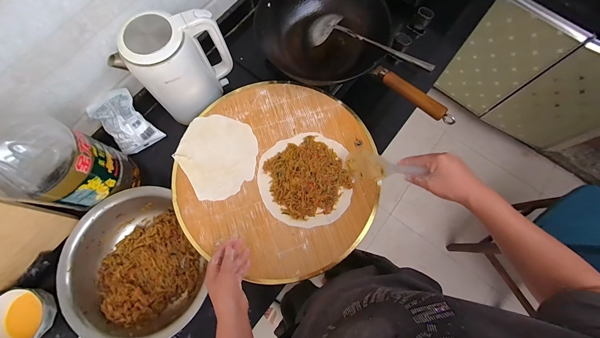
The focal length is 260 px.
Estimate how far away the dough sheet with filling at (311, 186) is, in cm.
58.4
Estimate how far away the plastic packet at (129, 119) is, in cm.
66.9
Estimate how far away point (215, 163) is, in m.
0.598
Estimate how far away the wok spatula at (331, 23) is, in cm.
63.0
